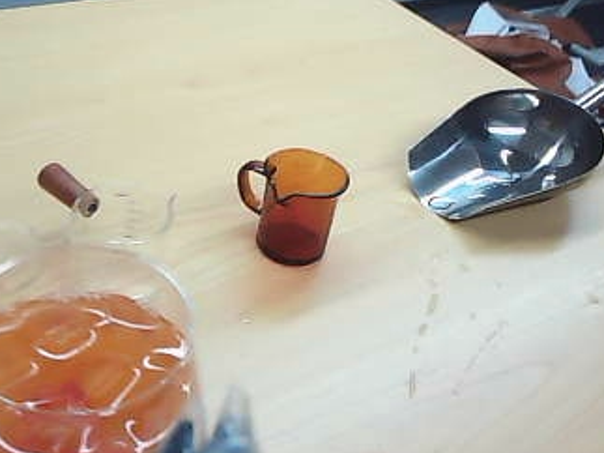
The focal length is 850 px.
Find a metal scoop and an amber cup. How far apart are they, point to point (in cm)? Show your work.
Metal scoop: pixel (513, 146), depth ≈ 72.6 cm
Amber cup: pixel (303, 180), depth ≈ 57.9 cm
Gap in the image plane ≈ 18.3 cm
Depth gap = 72.6 - 57.9 = 14.7 cm
Distance = √(gap in the image plane² + depth gap²) = √(18.3² + 14.7²) = 23.5 cm
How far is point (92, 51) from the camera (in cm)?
79.6
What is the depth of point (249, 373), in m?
0.490
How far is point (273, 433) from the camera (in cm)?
45.7
